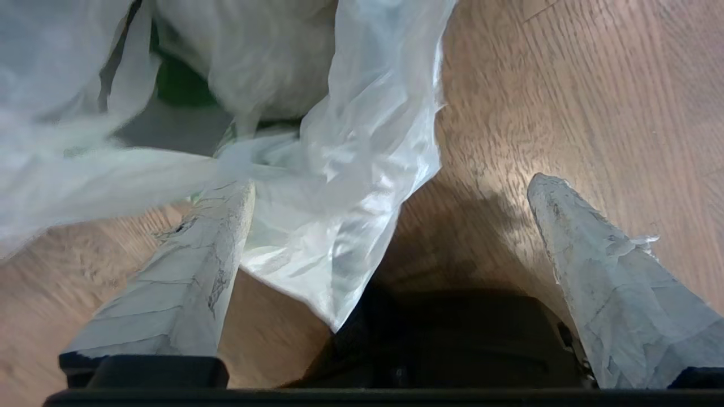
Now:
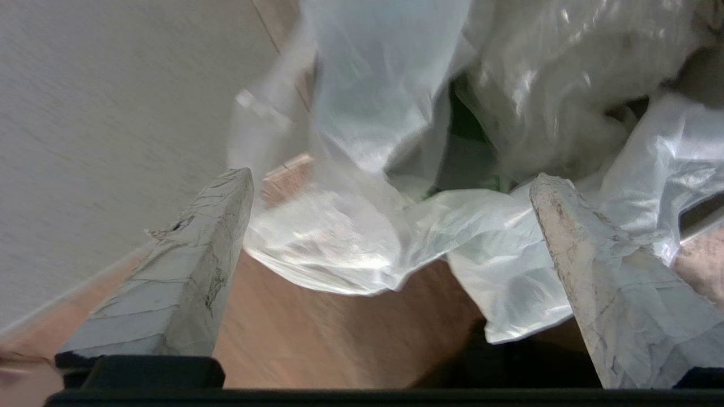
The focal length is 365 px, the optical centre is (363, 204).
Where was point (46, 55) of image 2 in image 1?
out of view
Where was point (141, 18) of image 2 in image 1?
out of view
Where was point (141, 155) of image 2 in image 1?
out of view
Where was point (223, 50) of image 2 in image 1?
out of view
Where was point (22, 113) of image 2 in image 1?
out of view
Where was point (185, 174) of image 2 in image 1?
out of view
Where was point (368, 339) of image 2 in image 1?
[239, 353]
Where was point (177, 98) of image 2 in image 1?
out of view
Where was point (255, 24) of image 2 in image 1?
out of view
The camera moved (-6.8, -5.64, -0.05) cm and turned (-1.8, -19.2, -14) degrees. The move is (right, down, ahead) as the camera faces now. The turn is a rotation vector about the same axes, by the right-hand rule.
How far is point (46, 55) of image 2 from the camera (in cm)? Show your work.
Match in image 1: out of view, so can't triangulate
Depth by eye ≈ 31.5 cm
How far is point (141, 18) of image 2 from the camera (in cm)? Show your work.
Match in image 1: out of view, so can't triangulate
Depth by eye ≈ 39.1 cm
